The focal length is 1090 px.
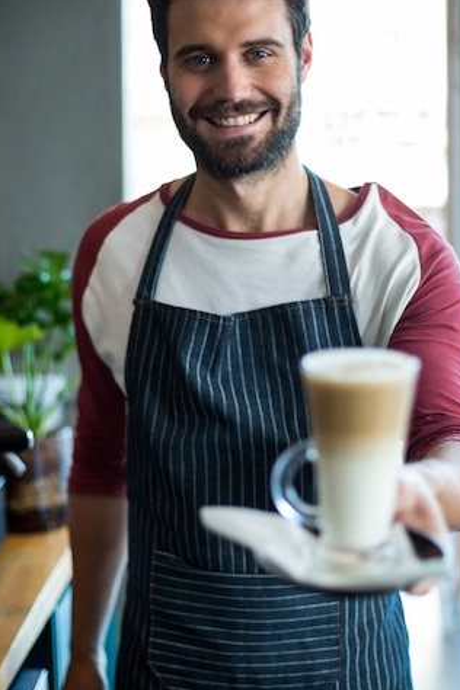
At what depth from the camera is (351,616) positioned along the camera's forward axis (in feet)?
4.59

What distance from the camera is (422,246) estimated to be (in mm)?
1358

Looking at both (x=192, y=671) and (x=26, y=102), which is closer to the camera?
(x=192, y=671)

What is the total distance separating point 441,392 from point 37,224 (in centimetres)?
172

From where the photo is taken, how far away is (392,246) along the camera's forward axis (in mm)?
1374

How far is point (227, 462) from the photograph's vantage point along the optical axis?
4.51ft

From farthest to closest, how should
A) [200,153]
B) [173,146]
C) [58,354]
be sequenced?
1. [173,146]
2. [58,354]
3. [200,153]

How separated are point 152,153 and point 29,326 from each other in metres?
1.44

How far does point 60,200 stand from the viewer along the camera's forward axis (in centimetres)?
270

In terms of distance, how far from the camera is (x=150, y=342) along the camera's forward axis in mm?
1452

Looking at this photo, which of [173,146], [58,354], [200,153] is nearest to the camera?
[200,153]

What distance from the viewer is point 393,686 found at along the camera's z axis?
1.43 meters

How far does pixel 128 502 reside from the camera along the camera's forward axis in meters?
1.53

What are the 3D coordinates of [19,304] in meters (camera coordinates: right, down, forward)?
(-0.45, -0.09, 2.33)

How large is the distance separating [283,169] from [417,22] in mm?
2699

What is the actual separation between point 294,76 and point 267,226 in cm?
20

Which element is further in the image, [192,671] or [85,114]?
[85,114]

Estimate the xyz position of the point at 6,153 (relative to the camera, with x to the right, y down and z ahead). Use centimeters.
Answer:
(-55, -47, 269)

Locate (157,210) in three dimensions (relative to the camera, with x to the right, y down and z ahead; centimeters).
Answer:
(-10, -19, 154)

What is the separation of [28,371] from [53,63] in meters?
0.80

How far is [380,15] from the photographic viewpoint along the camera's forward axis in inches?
151

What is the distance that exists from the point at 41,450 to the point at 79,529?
476 millimetres

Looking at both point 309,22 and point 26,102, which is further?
point 26,102
